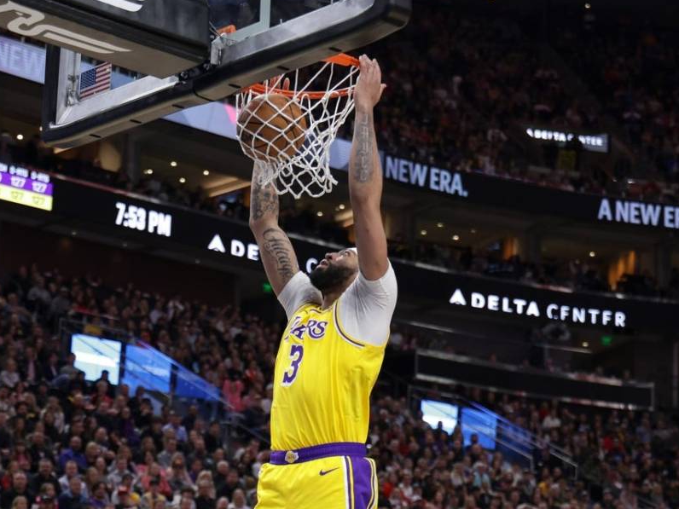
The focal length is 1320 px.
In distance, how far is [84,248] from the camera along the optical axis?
29604 millimetres

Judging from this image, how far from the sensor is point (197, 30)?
5519 mm

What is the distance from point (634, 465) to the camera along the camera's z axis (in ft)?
87.4

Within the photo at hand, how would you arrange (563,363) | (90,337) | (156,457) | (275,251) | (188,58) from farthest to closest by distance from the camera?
(563,363)
(90,337)
(156,457)
(275,251)
(188,58)

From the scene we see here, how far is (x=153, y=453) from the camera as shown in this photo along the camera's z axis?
1659cm

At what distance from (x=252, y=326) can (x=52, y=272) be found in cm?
399

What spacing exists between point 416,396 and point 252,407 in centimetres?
651

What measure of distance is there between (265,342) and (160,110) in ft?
63.8

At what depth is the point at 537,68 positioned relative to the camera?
39.5 meters

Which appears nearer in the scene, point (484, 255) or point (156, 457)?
point (156, 457)

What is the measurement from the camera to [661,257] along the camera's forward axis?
122ft

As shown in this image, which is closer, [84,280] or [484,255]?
[84,280]

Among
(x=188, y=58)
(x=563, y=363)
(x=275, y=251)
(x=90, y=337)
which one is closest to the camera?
(x=188, y=58)

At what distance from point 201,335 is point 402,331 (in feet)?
26.2

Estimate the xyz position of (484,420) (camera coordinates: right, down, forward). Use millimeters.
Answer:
(2796, 3217, 25455)

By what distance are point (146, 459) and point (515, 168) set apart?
67.6 ft

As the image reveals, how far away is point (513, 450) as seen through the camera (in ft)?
82.2

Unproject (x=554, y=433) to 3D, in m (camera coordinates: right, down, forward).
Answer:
(4.48, 3.72, 27.35)

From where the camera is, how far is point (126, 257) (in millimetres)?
30147

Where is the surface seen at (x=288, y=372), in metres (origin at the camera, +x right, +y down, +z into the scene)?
(-0.23, 0.54, 6.06)

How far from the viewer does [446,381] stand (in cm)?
2980

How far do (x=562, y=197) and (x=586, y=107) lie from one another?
226 inches
